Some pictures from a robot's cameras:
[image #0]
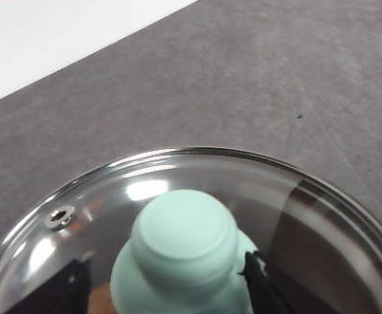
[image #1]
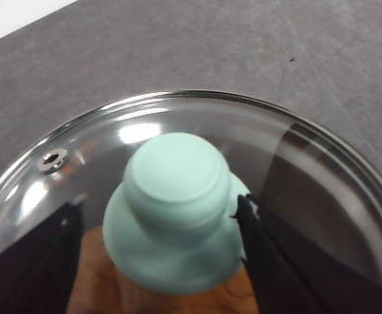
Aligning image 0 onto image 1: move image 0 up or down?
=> up
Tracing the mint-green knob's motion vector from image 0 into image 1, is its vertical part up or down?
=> up
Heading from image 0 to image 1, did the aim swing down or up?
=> down
